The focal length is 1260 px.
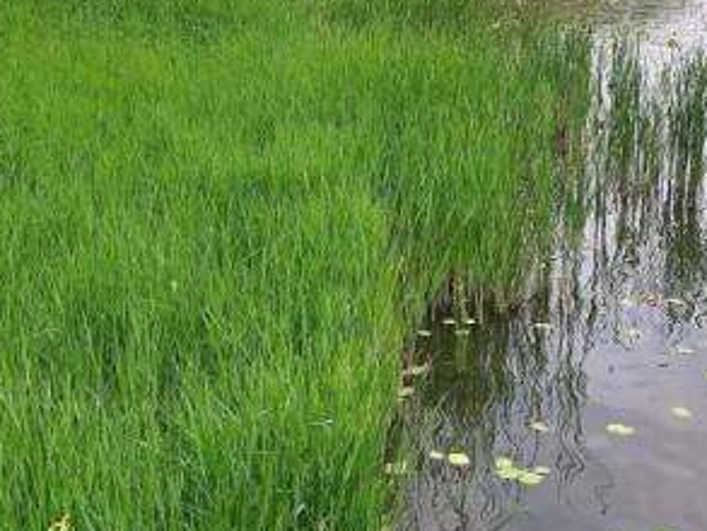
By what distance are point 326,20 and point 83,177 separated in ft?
28.2

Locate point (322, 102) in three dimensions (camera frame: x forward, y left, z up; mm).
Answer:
(9096, 226, 1177)

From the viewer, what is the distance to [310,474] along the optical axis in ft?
12.5

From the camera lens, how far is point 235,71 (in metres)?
10.6

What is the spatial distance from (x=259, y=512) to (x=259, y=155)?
170 inches

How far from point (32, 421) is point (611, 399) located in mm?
3817

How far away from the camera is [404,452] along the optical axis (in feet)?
16.8

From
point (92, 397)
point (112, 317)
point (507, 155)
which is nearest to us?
point (92, 397)

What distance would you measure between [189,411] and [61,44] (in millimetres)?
8530

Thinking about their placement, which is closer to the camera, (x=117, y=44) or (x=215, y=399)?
(x=215, y=399)

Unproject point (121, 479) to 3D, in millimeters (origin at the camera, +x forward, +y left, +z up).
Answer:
(3314, 609, -561)

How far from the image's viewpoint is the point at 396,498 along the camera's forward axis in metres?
4.95

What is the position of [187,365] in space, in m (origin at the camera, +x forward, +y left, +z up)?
(4.76, 0.63, -0.38)

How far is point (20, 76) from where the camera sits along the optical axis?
10.1 meters

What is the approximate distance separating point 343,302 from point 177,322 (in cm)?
70

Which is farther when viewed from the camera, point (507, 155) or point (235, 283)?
point (507, 155)

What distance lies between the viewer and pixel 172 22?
14687mm

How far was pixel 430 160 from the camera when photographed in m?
7.78

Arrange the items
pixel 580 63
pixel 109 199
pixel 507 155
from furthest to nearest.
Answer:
1. pixel 580 63
2. pixel 507 155
3. pixel 109 199

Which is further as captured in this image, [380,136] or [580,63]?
[580,63]

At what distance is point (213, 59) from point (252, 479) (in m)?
8.27

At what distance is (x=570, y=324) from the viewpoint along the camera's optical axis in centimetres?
798

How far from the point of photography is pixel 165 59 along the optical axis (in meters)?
11.2
